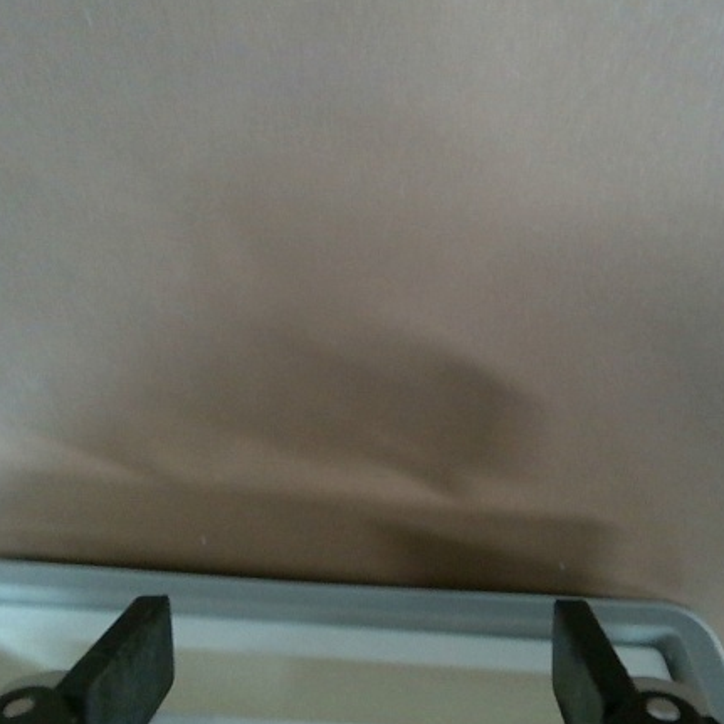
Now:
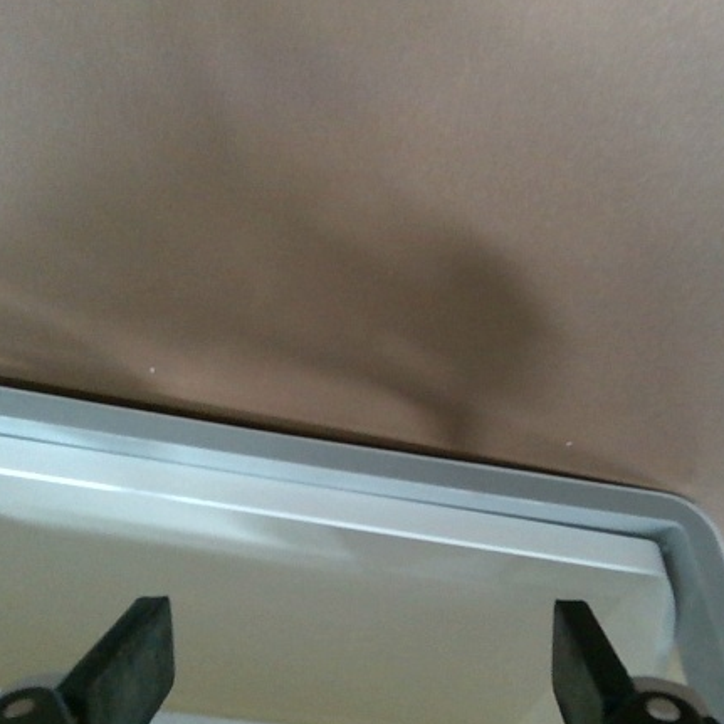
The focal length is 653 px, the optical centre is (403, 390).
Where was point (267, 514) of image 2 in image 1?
[305, 655]
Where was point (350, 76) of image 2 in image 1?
[333, 303]
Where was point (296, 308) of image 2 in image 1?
[314, 475]
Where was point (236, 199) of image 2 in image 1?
[259, 397]
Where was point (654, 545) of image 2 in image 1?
[655, 652]
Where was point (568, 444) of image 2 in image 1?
[561, 565]
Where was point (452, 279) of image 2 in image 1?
[434, 438]
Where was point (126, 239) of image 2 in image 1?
[178, 436]
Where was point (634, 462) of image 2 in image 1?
[623, 576]
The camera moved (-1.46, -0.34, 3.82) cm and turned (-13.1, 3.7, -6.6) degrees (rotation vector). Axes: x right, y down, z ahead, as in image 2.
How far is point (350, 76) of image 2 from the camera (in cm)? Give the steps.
Match in image 1: (333, 303)
Lens distortion: small
With the camera's turn undone = (333, 303) rotated by (13.1, -3.7, 6.6) degrees = (305, 131)
Disparity in y = 131 - 76 = 55 px
Pixels from centre = 131 - 390 = -259 px
Depth = (focal length * move down - pixels from centre * move ahead) / disparity = (653 * (-0.34) - (-259) * 3.82) / 55 = (-222.02 - (-989.38)) / 55 = 767.36 / 55 = 14.0 cm
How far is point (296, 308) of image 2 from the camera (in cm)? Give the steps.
Match in image 1: (314, 475)
Lens distortion: small
With the camera's turn undone = (314, 475) rotated by (13.1, -3.7, 6.6) degrees = (270, 312)
Disparity in x = 270 - 296 = -26 px
Pixels from centre = 270 - 403 = -133 px
Depth = (focal length * move right - pixels from centre * move ahead) / disparity = (653 * (-1.46) - (-133) * 3.82) / (-26) = (-953.38 - (-508.06)) / (-26) = -445.32 / (-26) = 17.1 cm
